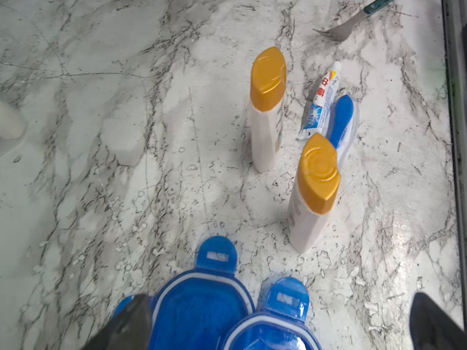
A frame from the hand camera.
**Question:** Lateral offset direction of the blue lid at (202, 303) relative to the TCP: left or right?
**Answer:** Left

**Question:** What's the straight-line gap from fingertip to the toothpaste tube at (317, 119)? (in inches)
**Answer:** Approximately 8.8 in

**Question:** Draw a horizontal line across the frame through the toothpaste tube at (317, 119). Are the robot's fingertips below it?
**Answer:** Yes

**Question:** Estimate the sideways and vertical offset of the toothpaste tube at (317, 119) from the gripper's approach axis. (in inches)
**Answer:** Right 1.7 in; down 1.5 in

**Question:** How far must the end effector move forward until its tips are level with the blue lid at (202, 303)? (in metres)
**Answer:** Approximately 0.091 m

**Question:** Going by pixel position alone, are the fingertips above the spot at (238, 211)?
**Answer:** No

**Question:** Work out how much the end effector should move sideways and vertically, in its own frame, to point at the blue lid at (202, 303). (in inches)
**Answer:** Left 2.2 in; down 4.9 in

